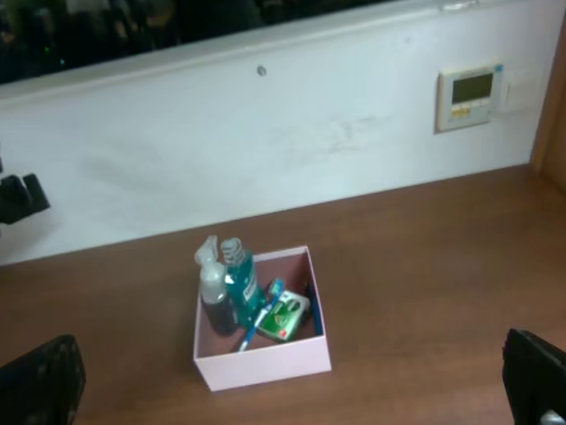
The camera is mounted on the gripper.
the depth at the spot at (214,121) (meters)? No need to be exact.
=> Its depth is about 0.83 meters.
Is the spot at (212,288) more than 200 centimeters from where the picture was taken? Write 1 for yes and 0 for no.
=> 0
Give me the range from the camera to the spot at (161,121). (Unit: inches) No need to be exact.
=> 32 inches or so.
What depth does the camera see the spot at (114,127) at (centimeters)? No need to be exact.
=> Somewhere near 81 centimeters.
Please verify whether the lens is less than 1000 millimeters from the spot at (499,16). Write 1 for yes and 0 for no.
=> 1
